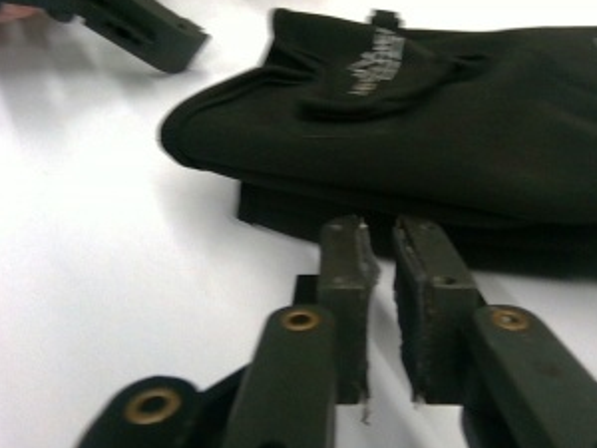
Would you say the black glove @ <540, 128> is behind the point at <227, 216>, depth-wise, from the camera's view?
No

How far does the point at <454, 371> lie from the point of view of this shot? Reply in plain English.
Looks like 71 millimeters.

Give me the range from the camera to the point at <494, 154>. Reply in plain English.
The depth is 103 millimeters.

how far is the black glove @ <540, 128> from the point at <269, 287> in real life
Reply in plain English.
It comes to 84 millimeters.

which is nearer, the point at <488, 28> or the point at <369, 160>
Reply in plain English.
Looks like the point at <369, 160>.

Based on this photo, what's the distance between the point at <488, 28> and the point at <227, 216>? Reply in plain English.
I get 143 millimeters.

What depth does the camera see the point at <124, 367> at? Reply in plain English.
I'd estimate 123 millimeters.

